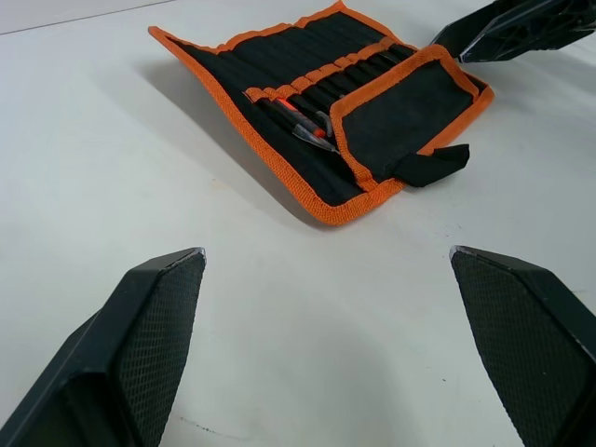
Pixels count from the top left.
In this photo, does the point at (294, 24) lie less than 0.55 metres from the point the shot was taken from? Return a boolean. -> true
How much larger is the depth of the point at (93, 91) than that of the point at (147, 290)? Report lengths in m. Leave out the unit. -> 0.142
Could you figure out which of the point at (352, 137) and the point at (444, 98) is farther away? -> point at (444, 98)
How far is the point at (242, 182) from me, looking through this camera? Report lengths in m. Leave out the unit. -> 0.183
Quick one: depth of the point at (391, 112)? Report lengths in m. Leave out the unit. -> 0.229
